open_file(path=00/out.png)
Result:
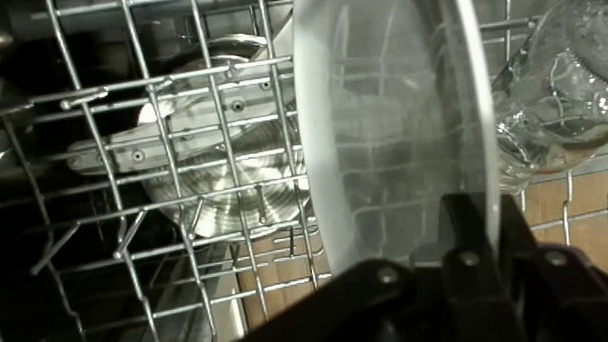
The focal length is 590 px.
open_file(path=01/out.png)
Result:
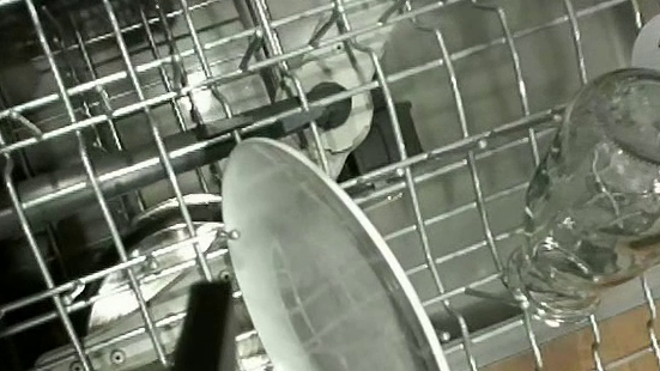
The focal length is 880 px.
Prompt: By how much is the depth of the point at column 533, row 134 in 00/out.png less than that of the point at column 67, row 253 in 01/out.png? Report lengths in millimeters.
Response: 156 mm

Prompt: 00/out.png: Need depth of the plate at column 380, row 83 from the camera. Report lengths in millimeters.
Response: 226 mm

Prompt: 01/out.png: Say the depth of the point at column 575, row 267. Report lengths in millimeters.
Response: 462 mm

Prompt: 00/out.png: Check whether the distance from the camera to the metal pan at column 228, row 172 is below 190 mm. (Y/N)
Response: N

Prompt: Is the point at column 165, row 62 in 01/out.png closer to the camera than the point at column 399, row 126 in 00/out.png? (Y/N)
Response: N

